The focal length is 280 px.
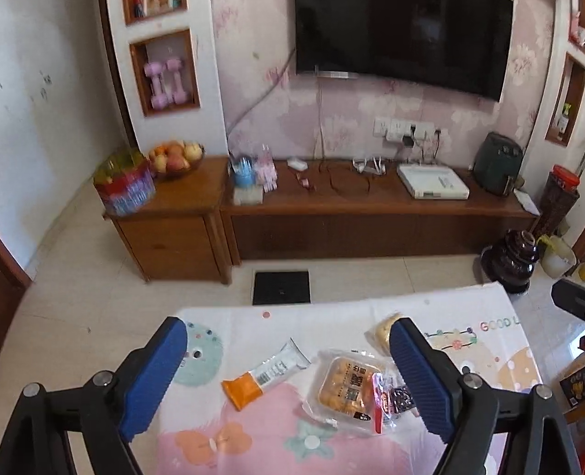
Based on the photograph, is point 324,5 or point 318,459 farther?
point 324,5

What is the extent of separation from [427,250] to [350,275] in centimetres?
45.5

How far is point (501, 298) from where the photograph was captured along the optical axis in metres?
0.469

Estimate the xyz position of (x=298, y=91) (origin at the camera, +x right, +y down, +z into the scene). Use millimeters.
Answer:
(32, -680, 1193)

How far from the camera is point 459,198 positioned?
3.918 ft

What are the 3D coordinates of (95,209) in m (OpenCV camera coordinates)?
(-1.550, -0.232, 1.828)

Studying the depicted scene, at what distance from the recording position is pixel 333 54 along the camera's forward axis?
1018 millimetres

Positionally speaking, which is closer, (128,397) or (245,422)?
(128,397)

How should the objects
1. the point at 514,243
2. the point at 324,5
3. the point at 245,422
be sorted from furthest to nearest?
the point at 514,243 → the point at 324,5 → the point at 245,422

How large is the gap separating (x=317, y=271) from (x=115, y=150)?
2.494m

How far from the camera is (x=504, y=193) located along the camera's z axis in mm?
1219

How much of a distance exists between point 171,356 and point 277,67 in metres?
1.302

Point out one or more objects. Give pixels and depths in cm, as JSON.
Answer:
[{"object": "orange-and-white packet", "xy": [262, 375], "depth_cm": 37.7}, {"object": "cartoon-print table", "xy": [240, 453], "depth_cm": 30.2}, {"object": "pale cracker packet", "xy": [381, 328], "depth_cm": 42.1}, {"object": "long TV stand", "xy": [379, 223], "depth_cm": 123.6}, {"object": "black mat", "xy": [283, 287], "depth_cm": 130.4}, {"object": "red-and-dark sweet packet", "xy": [397, 397], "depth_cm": 33.2}]

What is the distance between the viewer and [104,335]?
1097 mm

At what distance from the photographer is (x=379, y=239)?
131.5cm

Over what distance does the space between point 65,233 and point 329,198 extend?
76.15 inches

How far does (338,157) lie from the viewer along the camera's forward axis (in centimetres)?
144.8

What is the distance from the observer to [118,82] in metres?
2.110
